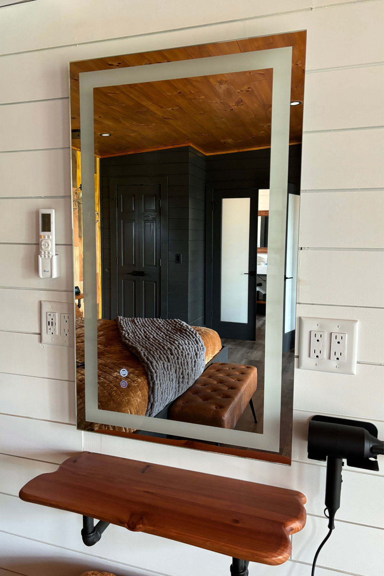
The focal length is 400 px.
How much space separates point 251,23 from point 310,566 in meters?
1.50

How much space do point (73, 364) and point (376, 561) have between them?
3.44 ft

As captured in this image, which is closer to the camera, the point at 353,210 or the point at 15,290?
the point at 353,210

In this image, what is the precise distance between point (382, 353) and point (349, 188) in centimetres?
43

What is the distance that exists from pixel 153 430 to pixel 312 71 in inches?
43.3

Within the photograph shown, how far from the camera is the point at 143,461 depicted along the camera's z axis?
1.27 metres

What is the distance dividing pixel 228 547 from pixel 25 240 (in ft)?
3.65

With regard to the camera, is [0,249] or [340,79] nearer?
[340,79]

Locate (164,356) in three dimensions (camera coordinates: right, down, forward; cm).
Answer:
(-8, 20, 120)

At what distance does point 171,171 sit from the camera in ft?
3.80

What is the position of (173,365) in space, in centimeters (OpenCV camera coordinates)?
(-6, 23, 119)

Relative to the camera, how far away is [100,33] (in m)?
1.23

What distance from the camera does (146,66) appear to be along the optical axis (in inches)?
45.4

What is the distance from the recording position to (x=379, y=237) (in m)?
1.01

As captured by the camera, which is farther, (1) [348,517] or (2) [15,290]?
(2) [15,290]

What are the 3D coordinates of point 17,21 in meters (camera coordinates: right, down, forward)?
(-0.58, -0.89, 1.34)

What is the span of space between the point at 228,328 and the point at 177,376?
8.2 inches

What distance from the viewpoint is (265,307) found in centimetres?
111

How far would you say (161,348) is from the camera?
120 cm

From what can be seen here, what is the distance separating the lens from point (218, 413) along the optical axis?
115cm

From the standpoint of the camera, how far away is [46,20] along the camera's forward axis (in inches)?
51.1
